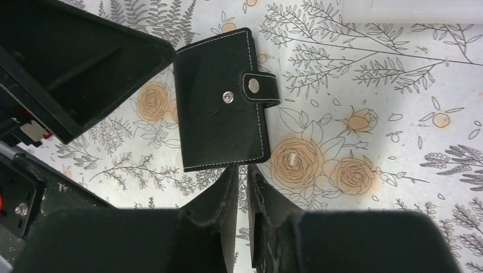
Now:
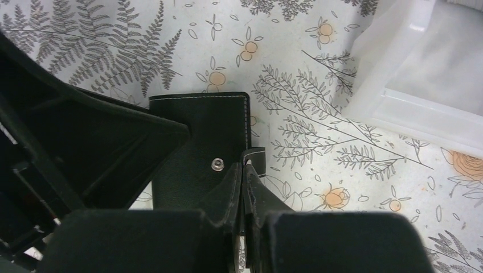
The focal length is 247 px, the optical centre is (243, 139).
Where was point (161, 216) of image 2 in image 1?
on the gripper
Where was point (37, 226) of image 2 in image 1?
moved
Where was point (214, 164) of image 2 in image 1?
[224, 97]
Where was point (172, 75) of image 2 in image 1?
[192, 36]
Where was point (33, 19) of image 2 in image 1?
hidden
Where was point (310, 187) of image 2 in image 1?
[329, 113]
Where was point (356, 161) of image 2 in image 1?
[380, 77]
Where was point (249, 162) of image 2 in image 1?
[253, 86]
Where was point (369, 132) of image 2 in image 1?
[392, 42]
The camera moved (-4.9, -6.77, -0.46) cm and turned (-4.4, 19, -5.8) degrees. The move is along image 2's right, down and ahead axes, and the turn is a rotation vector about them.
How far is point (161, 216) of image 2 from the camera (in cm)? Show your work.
Same point in image 1: it moves with the camera, so can't triangulate
Estimated depth ≈ 3.4 cm
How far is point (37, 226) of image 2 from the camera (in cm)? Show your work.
Same point in image 1: it moved, so can't triangulate
Estimated depth ≈ 9.8 cm
